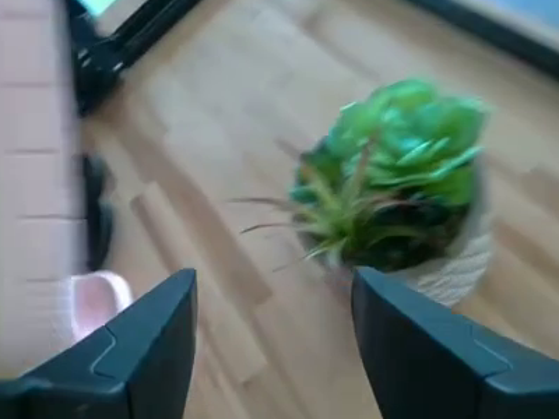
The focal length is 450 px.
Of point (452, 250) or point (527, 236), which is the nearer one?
point (452, 250)

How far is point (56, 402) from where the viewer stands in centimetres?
3.8

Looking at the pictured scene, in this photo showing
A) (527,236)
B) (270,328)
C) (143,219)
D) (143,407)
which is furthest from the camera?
(143,219)

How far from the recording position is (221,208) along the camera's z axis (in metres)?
0.519

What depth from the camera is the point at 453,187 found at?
271 mm

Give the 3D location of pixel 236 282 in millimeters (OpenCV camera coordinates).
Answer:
(-45, 77, 473)

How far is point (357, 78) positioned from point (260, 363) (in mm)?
323

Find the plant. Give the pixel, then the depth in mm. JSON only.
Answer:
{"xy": [394, 179], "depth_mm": 274}

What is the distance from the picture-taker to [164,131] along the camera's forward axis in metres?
0.606

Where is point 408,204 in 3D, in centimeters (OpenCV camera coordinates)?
(7.3, -0.3, 26.8)

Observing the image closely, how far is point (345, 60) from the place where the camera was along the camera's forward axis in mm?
534

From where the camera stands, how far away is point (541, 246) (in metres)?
0.381

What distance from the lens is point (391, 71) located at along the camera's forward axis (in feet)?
1.652

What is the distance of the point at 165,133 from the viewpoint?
0.604 meters

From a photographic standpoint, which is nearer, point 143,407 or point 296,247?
point 143,407

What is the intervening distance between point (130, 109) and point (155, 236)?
0.226 metres

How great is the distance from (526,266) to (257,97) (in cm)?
34.5

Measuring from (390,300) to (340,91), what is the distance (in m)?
0.460
